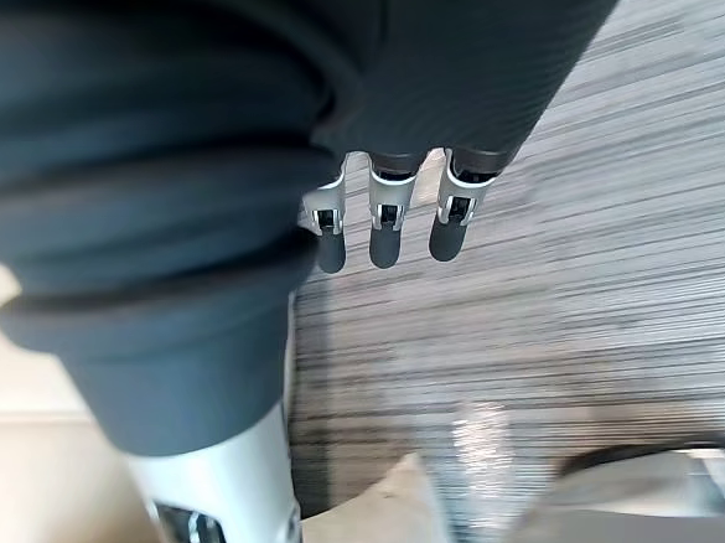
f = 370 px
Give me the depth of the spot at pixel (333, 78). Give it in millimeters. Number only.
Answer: 60
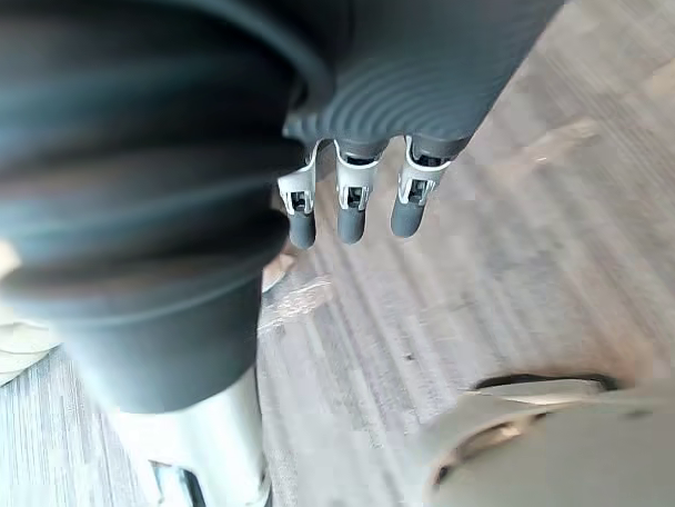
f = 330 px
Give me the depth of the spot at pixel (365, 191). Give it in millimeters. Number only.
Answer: 168
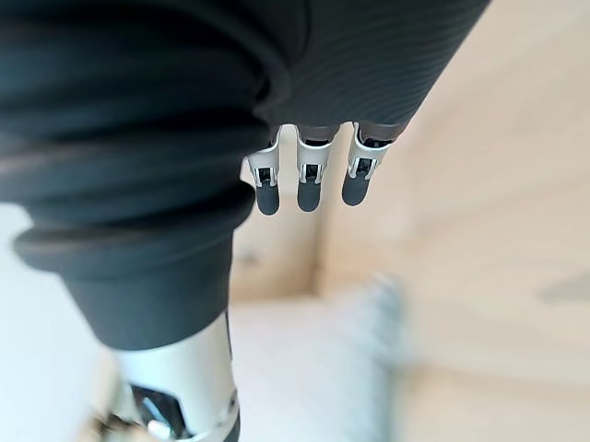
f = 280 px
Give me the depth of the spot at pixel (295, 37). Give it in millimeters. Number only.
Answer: 58
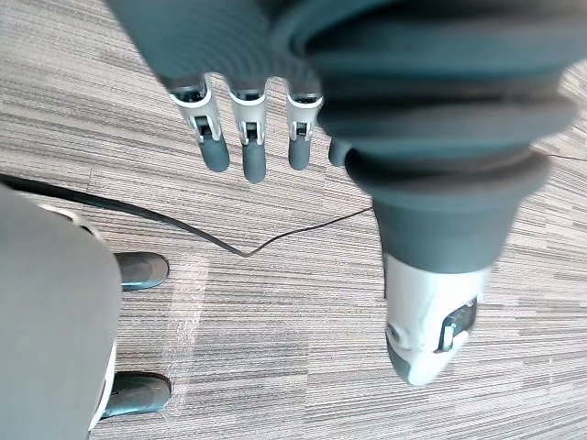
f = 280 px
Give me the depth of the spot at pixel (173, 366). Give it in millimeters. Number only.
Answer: 545
